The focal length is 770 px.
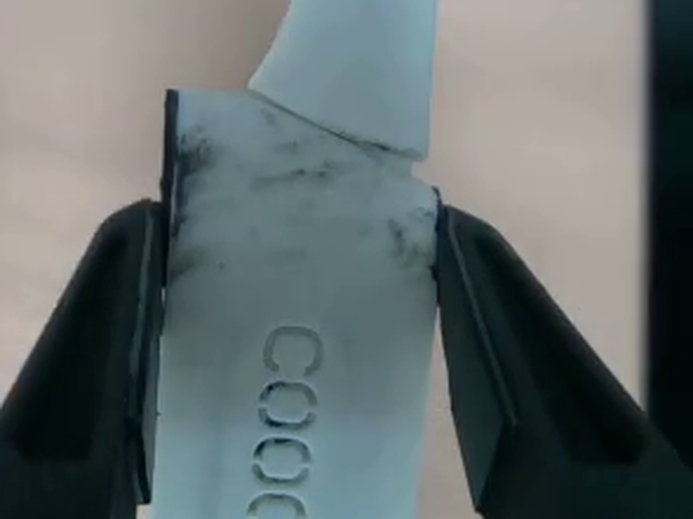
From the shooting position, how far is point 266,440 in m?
0.132

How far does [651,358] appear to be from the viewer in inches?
14.43

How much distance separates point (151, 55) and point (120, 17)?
3.4cm

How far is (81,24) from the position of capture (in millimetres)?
430

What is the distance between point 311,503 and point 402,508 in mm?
18

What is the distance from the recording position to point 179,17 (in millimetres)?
435

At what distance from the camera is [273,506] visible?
135 mm

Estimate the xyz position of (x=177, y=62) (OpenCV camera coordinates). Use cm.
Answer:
(-9.5, -11.1, 42.2)

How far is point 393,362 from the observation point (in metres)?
0.136

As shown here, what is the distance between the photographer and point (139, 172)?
39.4cm

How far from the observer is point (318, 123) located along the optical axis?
5.46 inches

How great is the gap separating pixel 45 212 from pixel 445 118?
215 millimetres

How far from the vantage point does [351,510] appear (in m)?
0.140

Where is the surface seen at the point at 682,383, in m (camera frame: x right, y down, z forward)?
(0.147, 0.055, 0.363)

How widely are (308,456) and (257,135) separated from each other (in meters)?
0.057

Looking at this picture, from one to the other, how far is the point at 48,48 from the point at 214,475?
0.365 meters

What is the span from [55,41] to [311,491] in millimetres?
370

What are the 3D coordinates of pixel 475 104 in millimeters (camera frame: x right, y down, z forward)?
(67, -82, 419)
